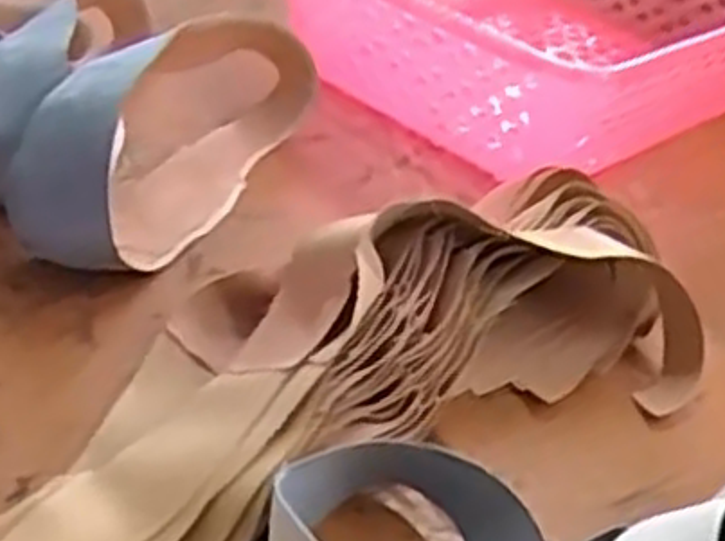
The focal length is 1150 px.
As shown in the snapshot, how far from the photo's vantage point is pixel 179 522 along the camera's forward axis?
1.610 ft

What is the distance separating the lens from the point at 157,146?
81.9 cm

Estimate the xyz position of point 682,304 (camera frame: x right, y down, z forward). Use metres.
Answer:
(0.185, 0.020, 0.673)

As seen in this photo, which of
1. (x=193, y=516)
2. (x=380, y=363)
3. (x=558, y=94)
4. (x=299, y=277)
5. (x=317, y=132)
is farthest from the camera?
(x=317, y=132)

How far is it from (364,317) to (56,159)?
0.668 ft

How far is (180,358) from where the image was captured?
0.618m

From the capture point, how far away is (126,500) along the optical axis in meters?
0.500

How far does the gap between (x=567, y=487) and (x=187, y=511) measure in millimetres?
206

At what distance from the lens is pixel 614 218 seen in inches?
26.65

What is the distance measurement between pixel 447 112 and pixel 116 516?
1.382 feet

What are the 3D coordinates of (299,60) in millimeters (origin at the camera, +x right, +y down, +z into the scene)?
(-45, -151, 829)

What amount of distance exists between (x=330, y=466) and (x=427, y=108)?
0.362 metres

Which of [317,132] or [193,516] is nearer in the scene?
[193,516]

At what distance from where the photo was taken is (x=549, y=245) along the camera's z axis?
63.9 cm

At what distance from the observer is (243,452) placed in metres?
0.512

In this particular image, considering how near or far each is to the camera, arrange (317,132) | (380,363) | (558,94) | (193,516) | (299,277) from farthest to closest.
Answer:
(317,132), (558,94), (299,277), (380,363), (193,516)

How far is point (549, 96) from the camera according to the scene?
0.736 metres

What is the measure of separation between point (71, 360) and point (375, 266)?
0.170m

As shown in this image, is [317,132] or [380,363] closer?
[380,363]

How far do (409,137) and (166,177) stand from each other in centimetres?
18.6

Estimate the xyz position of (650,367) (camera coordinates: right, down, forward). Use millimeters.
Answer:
(166, 56, 672)

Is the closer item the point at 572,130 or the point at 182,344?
the point at 182,344

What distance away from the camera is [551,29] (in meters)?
1.074
